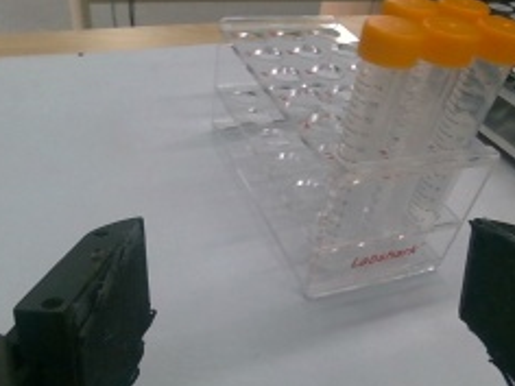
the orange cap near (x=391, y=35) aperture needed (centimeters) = 2
